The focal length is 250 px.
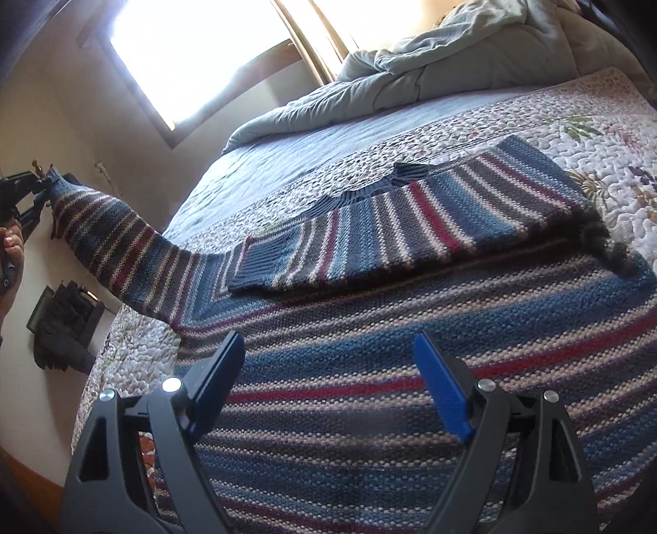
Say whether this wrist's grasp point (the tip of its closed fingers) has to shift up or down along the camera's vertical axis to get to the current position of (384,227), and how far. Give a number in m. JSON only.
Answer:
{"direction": "up", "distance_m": 0.081}

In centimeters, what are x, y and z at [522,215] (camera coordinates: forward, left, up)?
(16.1, -15.9, 4.5)

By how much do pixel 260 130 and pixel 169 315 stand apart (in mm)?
1019

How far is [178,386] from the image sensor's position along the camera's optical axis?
6.4 centimetres

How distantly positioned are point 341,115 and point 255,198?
0.410 m

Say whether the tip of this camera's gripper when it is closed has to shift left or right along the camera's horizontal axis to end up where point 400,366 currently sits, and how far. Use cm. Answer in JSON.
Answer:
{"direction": "right", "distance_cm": 4.6}

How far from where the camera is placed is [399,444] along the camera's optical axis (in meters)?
0.118

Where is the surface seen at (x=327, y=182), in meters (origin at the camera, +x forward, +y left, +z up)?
(0.459, 0.006, 0.165)

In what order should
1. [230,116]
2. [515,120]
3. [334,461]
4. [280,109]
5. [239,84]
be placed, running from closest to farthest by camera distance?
[334,461]
[515,120]
[280,109]
[239,84]
[230,116]

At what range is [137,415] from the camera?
5.1 cm

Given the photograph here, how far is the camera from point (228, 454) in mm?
161

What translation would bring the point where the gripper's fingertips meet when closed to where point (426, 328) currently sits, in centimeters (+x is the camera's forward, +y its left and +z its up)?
(3.2, -6.6, -0.4)

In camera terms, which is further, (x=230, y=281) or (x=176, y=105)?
(x=176, y=105)

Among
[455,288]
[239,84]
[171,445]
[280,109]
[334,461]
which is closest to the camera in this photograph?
[171,445]

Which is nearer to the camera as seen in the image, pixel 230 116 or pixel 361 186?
pixel 361 186

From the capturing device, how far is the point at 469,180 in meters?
0.243

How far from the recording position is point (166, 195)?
2037 millimetres

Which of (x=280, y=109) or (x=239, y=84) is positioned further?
(x=239, y=84)

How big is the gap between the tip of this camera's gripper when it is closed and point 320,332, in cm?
8.4

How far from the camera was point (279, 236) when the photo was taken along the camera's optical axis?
1.236 feet

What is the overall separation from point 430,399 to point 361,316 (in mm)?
90

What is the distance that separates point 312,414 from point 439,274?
144 millimetres

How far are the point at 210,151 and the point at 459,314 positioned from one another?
2.218m

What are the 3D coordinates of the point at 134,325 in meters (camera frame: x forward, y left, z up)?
(0.456, 0.464, -0.134)

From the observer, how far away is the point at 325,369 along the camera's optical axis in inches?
7.22

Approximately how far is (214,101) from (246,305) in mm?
2008

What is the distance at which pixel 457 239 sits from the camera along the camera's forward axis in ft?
0.623
